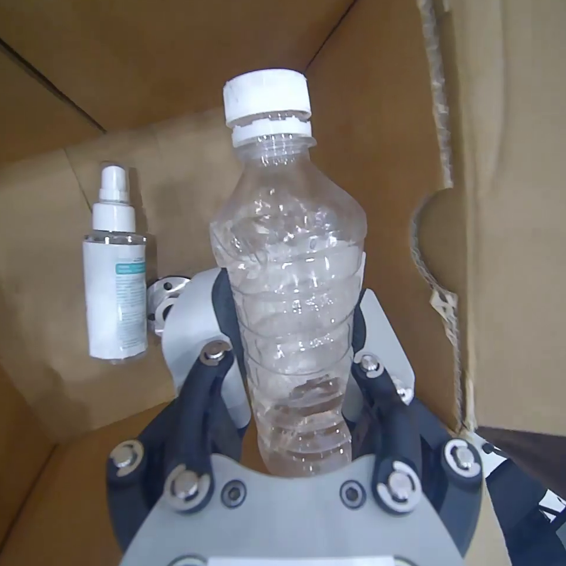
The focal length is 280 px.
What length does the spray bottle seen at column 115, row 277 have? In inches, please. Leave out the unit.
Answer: 5.4
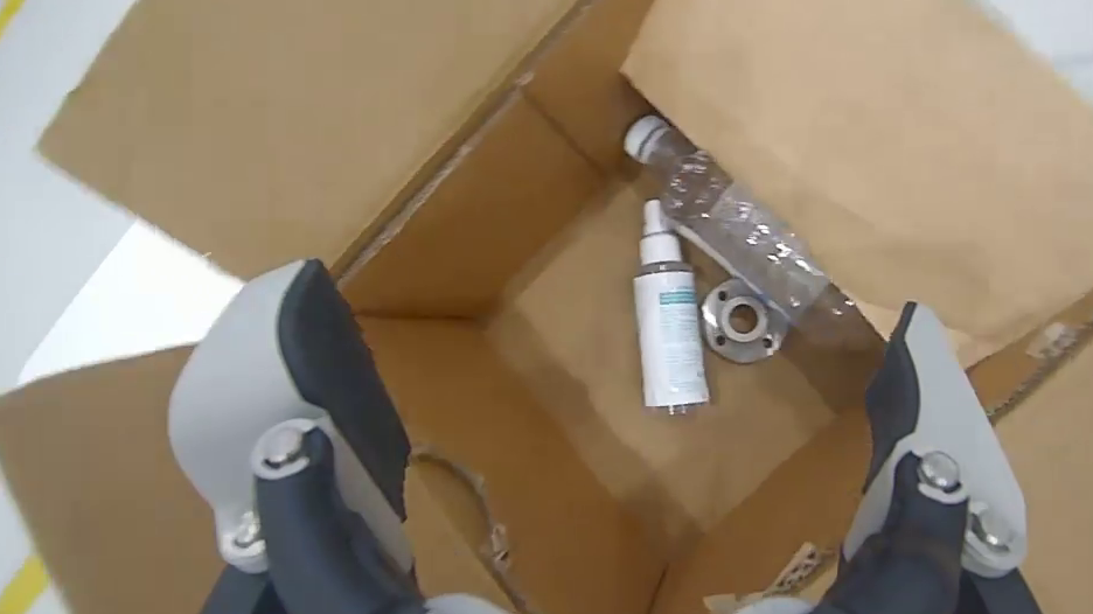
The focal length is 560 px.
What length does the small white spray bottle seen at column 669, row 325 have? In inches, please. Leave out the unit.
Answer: 5.3
